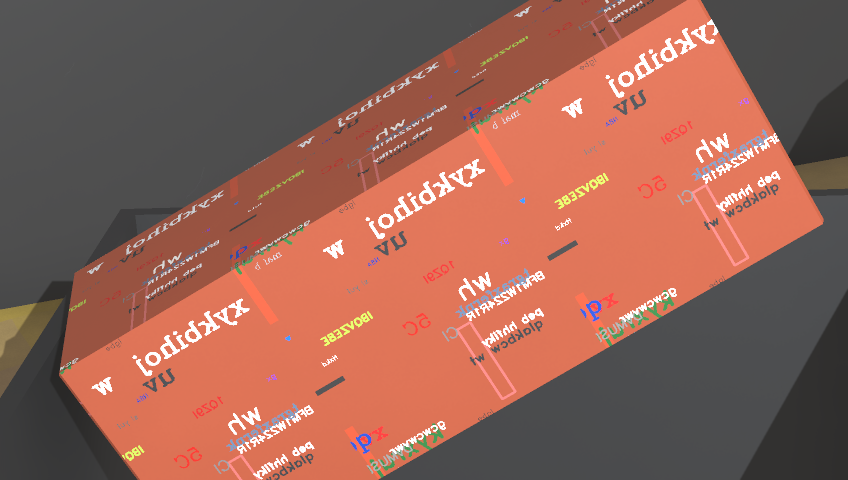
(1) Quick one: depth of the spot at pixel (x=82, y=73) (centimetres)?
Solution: 106.5 cm
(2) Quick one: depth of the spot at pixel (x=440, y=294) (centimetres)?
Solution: 56.0 cm
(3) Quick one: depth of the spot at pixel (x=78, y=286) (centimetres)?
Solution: 60.9 cm
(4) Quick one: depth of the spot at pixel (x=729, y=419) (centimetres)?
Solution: 70.6 cm
